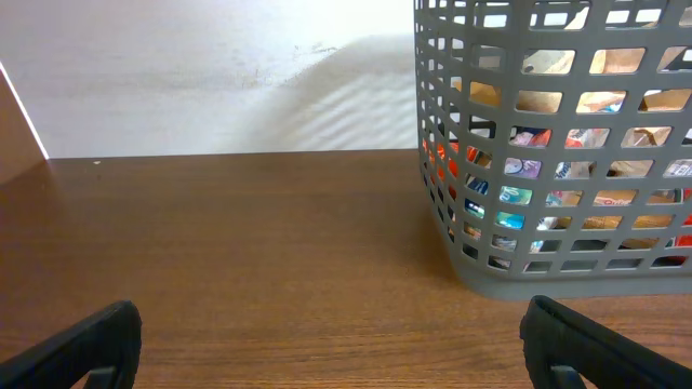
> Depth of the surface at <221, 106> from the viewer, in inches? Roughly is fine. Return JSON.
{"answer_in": 23}
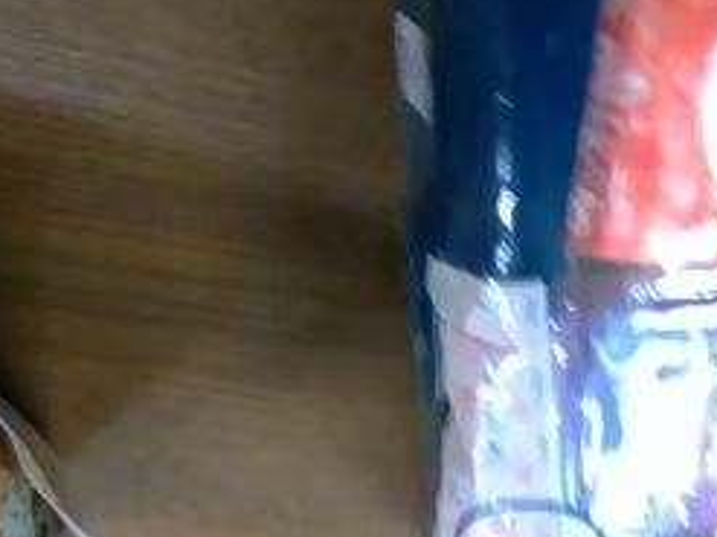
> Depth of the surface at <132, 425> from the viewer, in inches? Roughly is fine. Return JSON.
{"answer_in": 9}
